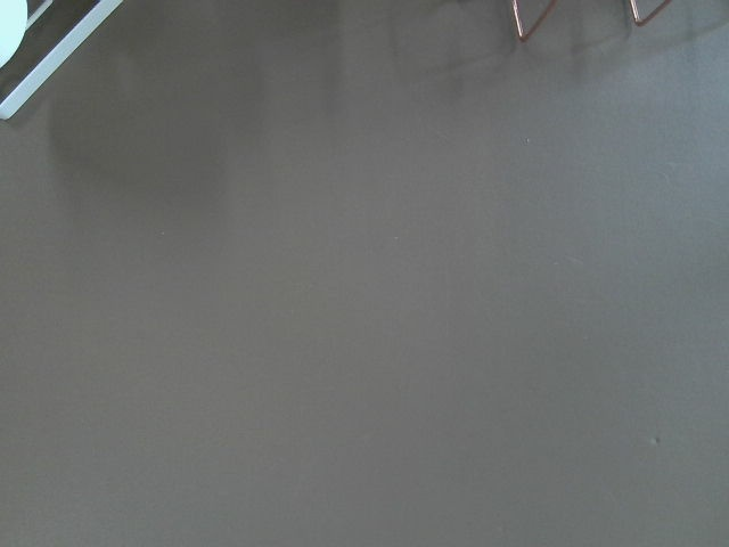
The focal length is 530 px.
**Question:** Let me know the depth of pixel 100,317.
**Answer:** 347 millimetres

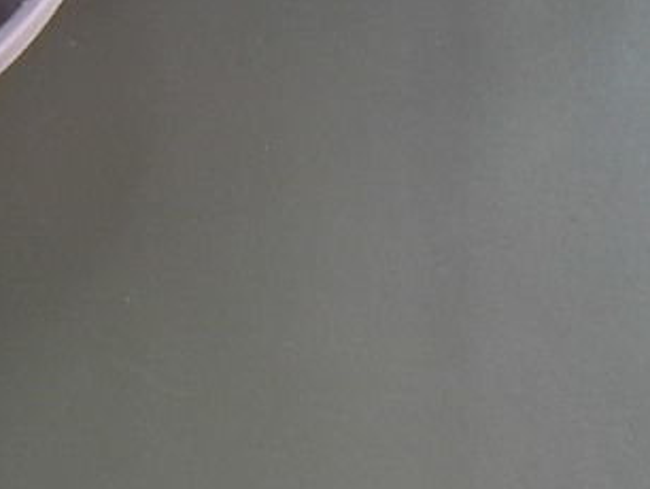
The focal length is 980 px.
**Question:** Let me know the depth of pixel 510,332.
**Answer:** 323 millimetres

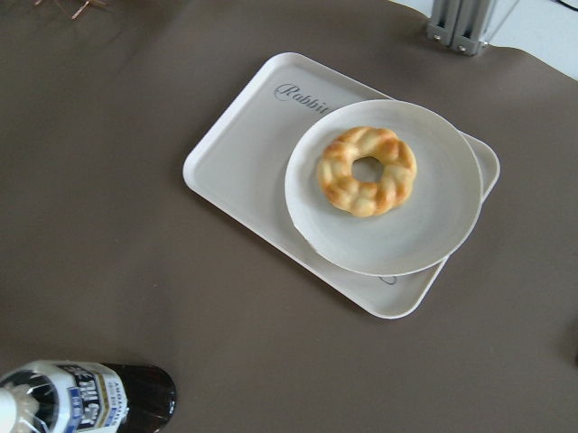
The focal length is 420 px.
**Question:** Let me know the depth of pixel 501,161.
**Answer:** 447 millimetres

